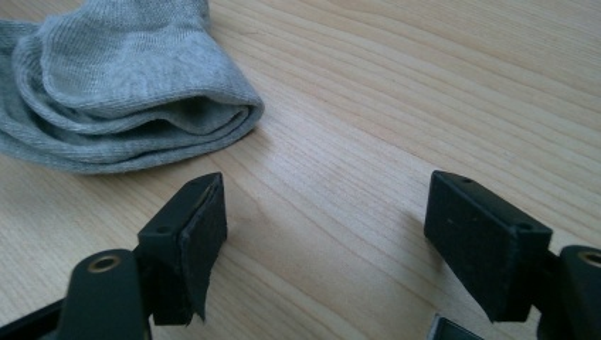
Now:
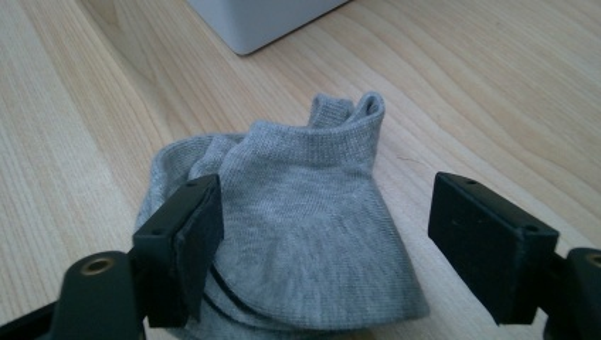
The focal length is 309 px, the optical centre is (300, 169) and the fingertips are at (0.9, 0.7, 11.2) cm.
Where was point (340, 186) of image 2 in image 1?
[175, 38]
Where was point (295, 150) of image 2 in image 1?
[127, 16]
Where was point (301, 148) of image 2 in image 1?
[131, 12]
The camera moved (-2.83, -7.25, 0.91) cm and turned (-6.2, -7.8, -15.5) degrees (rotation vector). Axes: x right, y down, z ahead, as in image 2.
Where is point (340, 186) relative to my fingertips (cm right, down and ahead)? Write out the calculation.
In image 1: (175, 38)
Lens distortion: small
Corrected for the turn = (175, 38) rotated by (6.2, 7.8, 15.5) degrees = (260, -22)
Disparity in y = -22 - 186 = -208 px
Pixels from centre = -22 - 169 = -191 px
Depth = (focal length * move down - pixels from centre * move ahead) / disparity = (309 * (-7.25) - (-191) * 0.91) / (-208) = (-2240.25 - (-173.81)) / (-208) = -2066.44 / (-208) = 9.9 cm
Right of the camera = (x - centre x) * depth / focal length = (340 - 300) * 9.9 / 309 = 1.3 cm
Down from the camera = (y - centre y) * depth / focal length = (186 - 169) * 9.9 / 309 = 0.5 cm
From the fingertips = (right, down, depth) - fingertips = (1.3, 0.5, 9.9) - (0.9, 0.7, 11.2) = (0.4, -0.2, -1.3) cm
If I closed now, would that point be between the fingertips? yes
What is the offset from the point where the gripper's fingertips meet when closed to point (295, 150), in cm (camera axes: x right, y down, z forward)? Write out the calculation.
In image 1: (127, 16)
Lens distortion: small
Corrected for the turn = (127, 16) rotated by (6.2, 7.8, 15.5) degrees = (219, -54)
Disparity in y = -54 - 150 = -204 px
Pixels from centre = -54 - 169 = -223 px
Depth = (focal length * move down - pixels from centre * move ahead) / disparity = (309 * (-7.25) - (-223) * 0.91) / (-204) = (-2240.25 - (-202.93)) / (-204) = -2037.32 / (-204) = 10.0 cm
Right of the camera = (x - centre x) * depth / focal length = (295 - 300) * 10.0 / 309 = -0.2 cm
Down from the camera = (y - centre y) * depth / focal length = (150 - 169) * 10.0 / 309 = -0.6 cm
From the fingertips = (right, down, depth) - fingertips = (-0.2, -0.6, 10.0) - (0.9, 0.7, 11.2) = (-1.1, -1.3, -1.2) cm
If I closed now, would that point be between the fingertips? maybe
